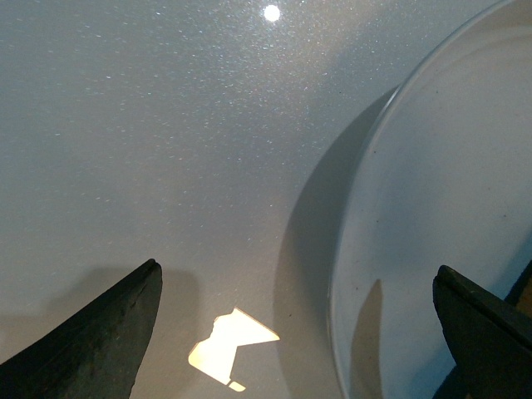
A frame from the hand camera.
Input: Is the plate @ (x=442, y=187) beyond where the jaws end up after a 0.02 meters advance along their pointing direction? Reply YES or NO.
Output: YES
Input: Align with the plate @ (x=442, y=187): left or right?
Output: right
